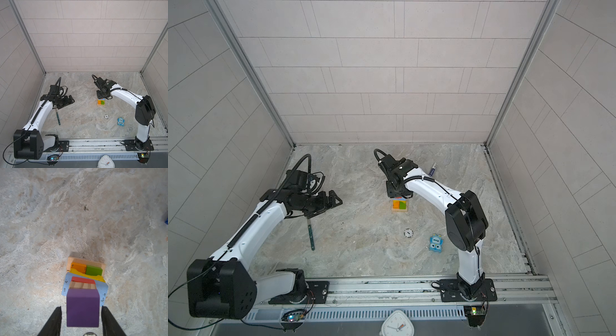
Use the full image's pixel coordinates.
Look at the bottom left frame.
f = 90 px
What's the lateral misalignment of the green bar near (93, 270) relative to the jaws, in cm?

Close to 2.5 cm to the right.

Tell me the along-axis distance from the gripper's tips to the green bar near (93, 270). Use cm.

It's 8.1 cm.

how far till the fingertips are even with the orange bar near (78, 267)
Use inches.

3.3 in from the fingertips.

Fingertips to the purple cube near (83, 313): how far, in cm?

The fingertips are 1.1 cm from the purple cube near (83, 313).

